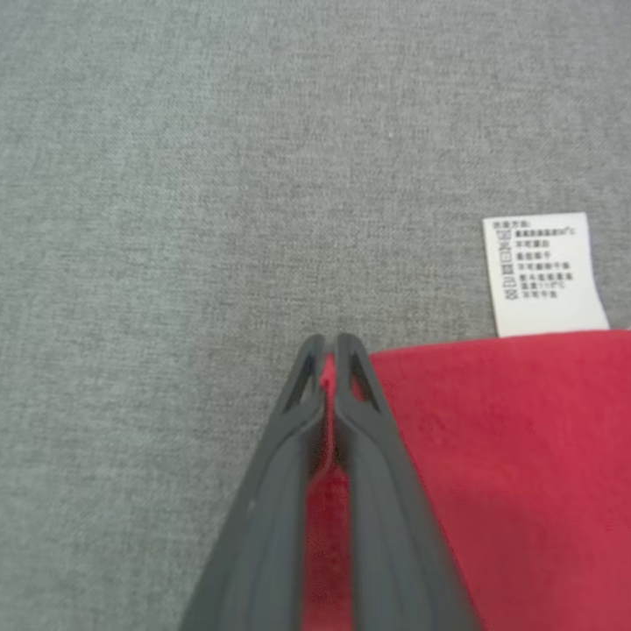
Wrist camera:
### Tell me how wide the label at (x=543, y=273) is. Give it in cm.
About 2.5 cm

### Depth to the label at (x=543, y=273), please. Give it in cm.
About 10.1 cm

